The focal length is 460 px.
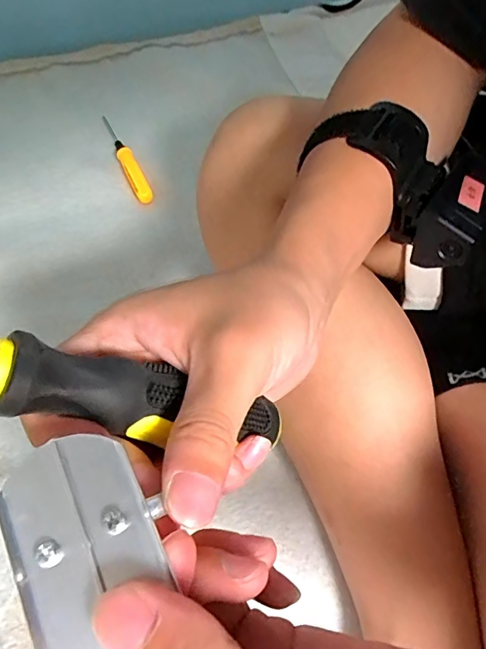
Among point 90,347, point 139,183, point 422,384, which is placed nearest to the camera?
point 90,347

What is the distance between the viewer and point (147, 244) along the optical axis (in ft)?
1.39

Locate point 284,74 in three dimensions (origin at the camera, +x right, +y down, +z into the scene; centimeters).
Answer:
(5.1, -30.4, 57.0)

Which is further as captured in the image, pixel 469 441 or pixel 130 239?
pixel 130 239

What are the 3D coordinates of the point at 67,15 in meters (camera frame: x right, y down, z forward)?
(-0.217, -0.381, 0.576)

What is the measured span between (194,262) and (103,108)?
22.2 cm

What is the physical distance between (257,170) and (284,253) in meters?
0.14

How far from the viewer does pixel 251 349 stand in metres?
0.15

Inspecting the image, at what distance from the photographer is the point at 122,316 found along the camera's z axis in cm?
16.0

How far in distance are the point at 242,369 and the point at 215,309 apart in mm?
25

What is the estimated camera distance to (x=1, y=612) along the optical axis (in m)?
0.27

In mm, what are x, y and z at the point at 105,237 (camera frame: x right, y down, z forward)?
(-126, -79, 419)

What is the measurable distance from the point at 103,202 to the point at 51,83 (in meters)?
0.19

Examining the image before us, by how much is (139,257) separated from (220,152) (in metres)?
0.14

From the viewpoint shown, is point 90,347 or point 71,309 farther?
point 71,309

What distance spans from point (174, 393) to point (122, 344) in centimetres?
2.7

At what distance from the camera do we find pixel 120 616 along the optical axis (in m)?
0.10

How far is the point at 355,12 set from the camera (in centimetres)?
61.2

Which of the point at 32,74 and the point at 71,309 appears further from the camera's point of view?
the point at 32,74

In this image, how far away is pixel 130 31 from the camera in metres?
0.68

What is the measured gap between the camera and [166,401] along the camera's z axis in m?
0.15

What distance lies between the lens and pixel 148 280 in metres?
0.41

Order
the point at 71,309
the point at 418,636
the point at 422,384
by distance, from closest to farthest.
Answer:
the point at 418,636, the point at 422,384, the point at 71,309
